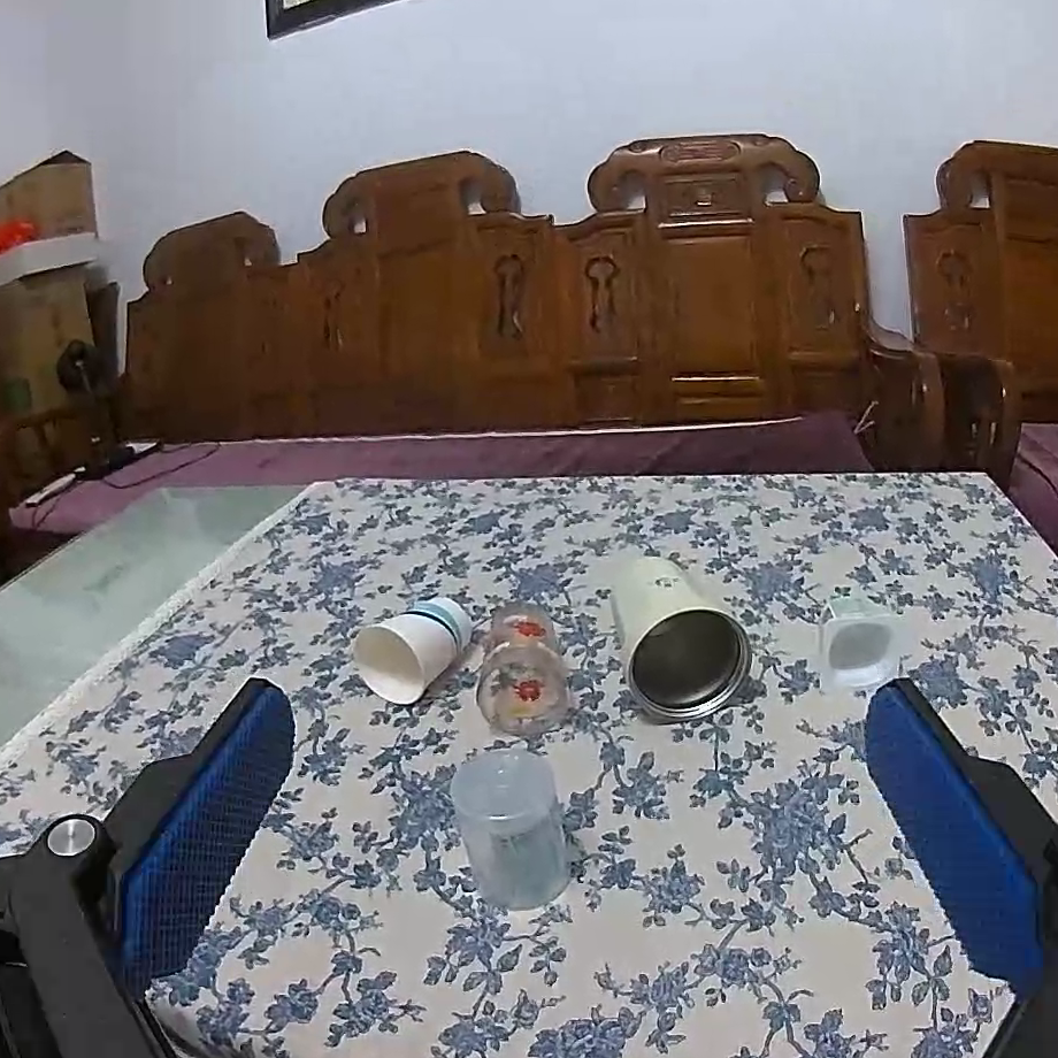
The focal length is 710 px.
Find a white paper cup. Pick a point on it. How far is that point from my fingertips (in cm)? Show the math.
Where the fingertips would meet: at (584, 686), depth ≈ 12.9 cm
White paper cup: at (400, 652), depth ≈ 52.9 cm
Forward = object depth − fingertip depth = 52.9 − 12.9 = 40.0 cm
Right of the fingertips ≈ -13.9 cm
Down from the fingertips ≈ 8.8 cm
Distance = √(forward² + right² + down²) = √(40.0² + (-13.9)² + 8.8²) = 43.3 cm
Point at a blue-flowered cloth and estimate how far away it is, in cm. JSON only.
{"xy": [745, 995], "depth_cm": 28.3}
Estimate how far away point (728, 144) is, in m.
1.44
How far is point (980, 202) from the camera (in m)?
1.35
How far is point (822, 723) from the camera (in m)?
0.47
